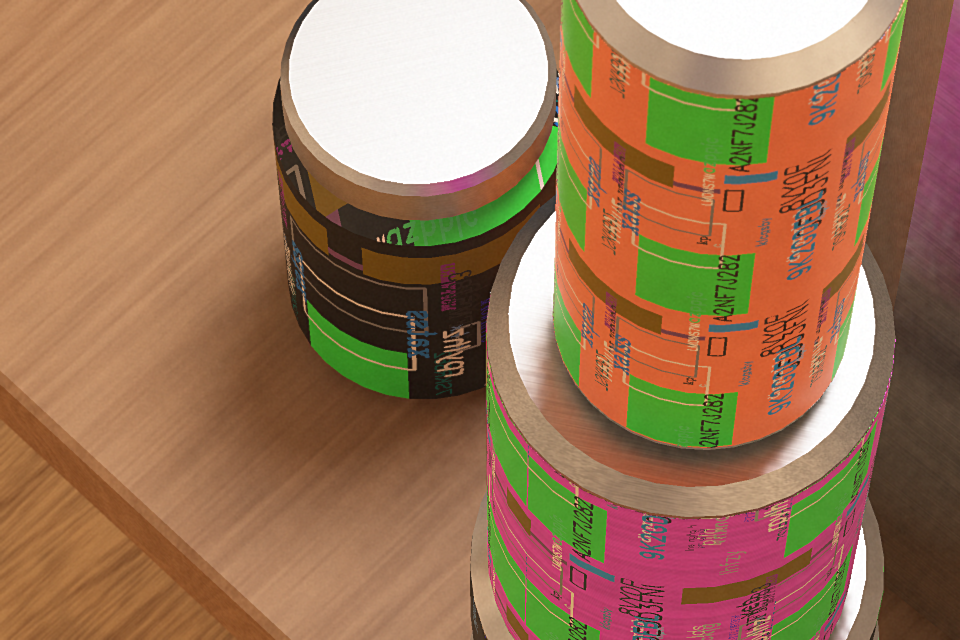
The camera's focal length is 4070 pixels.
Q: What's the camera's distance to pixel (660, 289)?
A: 0.665 m
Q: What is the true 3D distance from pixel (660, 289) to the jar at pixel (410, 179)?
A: 0.213 m
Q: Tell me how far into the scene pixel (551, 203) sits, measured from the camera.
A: 0.746 m
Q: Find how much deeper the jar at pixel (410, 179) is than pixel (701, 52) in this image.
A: 0.270 m
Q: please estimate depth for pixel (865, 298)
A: 0.734 m
